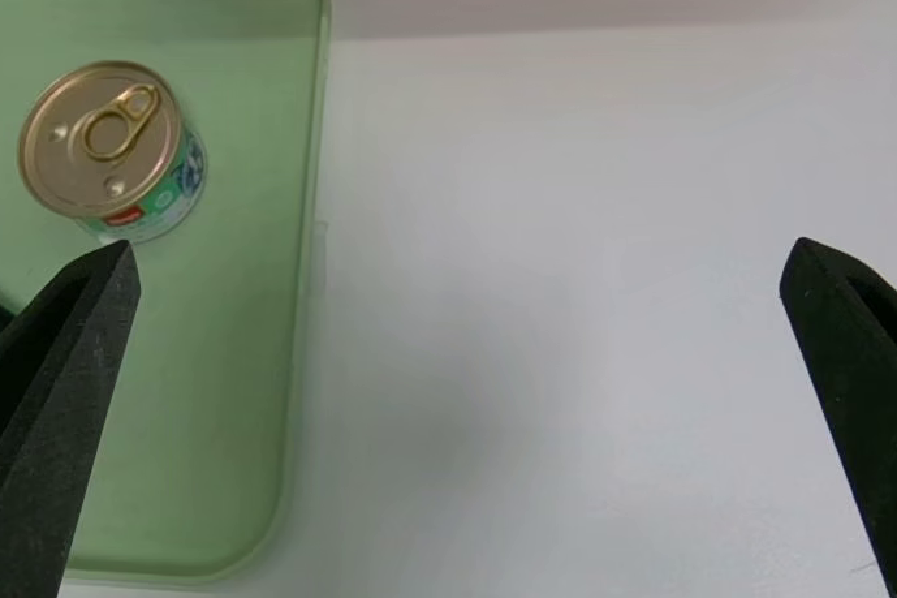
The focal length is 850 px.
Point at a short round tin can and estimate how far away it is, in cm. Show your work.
Position in the image: (108, 143)
Edge pixels: (63, 78), (155, 235)
Size in the image = sqrt((155 - 63)^2 + (235 - 78)^2) = 182 px
Real size: about 7.2 cm
Depth = focal length * real size / size in the image = 850 * 7.2 / 182 = 33.6 cm
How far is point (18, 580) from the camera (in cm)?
8.0
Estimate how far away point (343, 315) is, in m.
0.324
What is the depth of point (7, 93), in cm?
37.9
